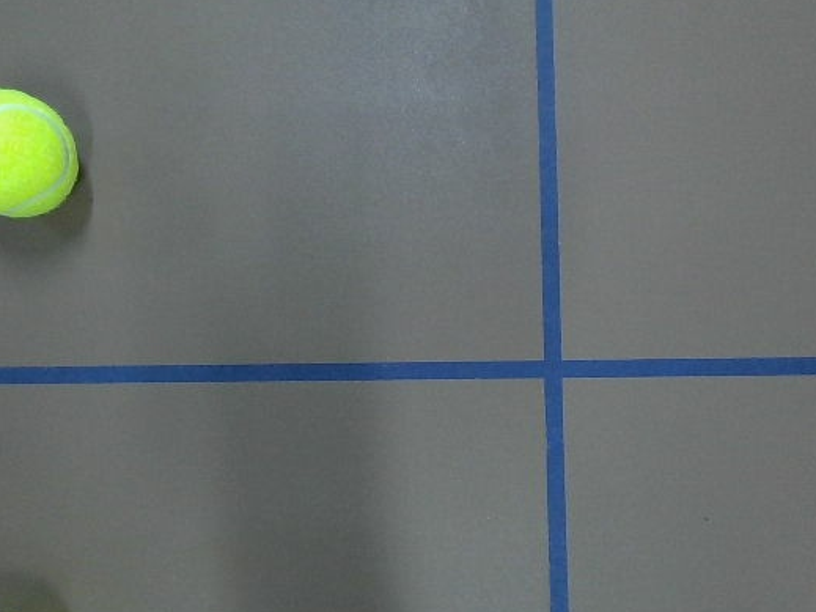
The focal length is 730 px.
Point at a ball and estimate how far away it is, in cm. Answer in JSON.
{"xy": [7, 147], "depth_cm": 37.2}
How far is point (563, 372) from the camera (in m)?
0.41
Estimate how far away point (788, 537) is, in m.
0.40
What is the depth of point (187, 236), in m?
0.43
